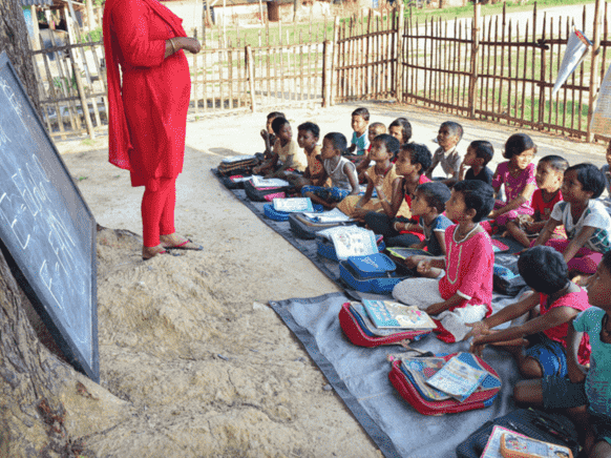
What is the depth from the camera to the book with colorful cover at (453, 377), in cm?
251.2
